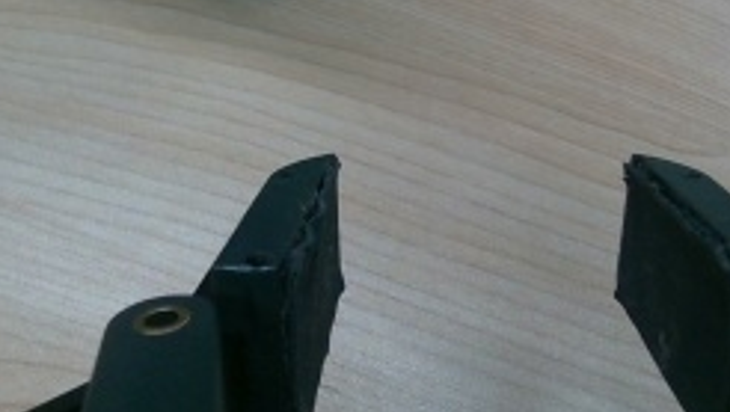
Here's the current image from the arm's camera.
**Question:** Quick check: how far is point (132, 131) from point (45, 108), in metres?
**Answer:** 0.026 m

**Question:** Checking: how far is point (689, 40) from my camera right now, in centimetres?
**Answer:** 19.0 cm

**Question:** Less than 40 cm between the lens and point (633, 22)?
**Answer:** yep

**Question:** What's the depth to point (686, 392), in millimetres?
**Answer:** 83 mm

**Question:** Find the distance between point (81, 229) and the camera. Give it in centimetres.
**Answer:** 16.3 cm

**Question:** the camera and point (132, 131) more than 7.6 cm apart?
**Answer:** yep

